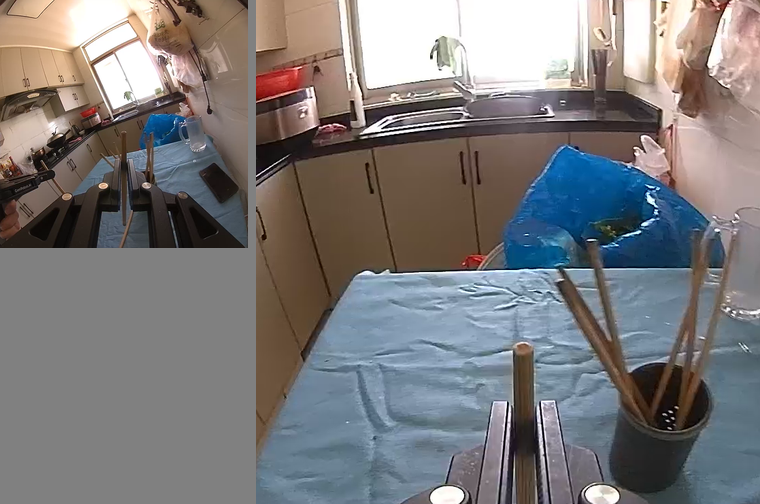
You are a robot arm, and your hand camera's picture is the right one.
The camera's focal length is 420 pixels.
Please determine how far apart the blue cloth @ (419, 395) and the point at (473, 84) are.
1) 1.104 metres
2) 0.669 metres
3) 1.821 metres
3) 1.821 metres
From this vantage point, how far off is the blue cloth @ (419, 395)?
1) 0.453 metres
2) 0.754 metres
1) 0.453 metres
Is the point at (431, 331) nearer the camera than the point at (439, 421), or is it the reverse?
1) the point at (431, 331)
2) the point at (439, 421)
2) the point at (439, 421)
How far back from the lens is the point at (380, 174)?
1) 0.924 metres
2) 2.635 metres
3) 0.547 metres
4) 1.560 metres
4) 1.560 metres
